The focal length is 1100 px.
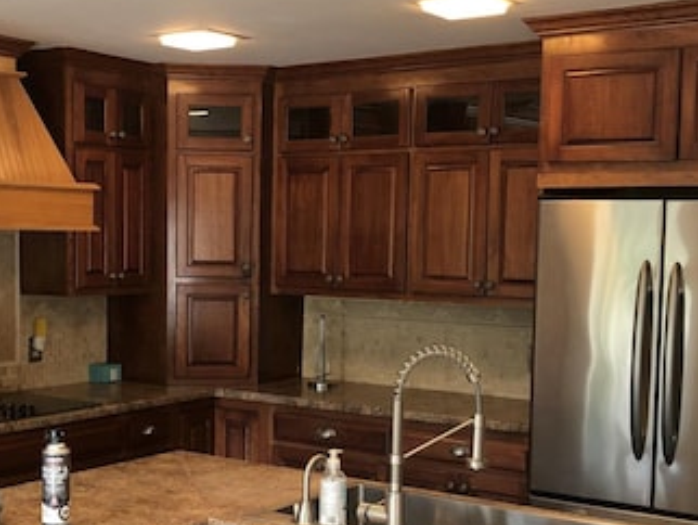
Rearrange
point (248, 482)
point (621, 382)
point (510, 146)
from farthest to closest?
point (510, 146) → point (621, 382) → point (248, 482)

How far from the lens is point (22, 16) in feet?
13.9

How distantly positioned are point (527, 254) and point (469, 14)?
1281 mm

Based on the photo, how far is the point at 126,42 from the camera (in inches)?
190

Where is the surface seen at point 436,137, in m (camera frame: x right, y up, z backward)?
(0.40, 0.58, -5.25)

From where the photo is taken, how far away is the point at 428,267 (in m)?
5.27

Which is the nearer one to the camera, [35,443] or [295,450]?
[35,443]

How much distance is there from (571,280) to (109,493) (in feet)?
6.85

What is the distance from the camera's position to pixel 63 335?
220 inches

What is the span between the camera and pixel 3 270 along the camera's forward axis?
5.25 m

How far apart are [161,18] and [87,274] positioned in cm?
146

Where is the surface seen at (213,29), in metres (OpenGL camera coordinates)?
(-0.56, 0.96, -4.55)

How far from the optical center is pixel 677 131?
4.14 metres

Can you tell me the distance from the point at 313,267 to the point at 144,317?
0.93m

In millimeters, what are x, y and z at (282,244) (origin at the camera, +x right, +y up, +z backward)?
(-346, 95, -5707)

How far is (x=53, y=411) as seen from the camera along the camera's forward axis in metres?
4.72

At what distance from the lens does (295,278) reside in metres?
5.67

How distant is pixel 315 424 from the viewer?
5316 millimetres

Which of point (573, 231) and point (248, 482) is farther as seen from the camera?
point (573, 231)

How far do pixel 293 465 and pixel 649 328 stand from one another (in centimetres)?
201

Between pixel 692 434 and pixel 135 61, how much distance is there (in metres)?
3.09

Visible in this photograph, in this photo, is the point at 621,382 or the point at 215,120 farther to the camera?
the point at 215,120

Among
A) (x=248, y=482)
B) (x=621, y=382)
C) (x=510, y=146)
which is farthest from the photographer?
(x=510, y=146)
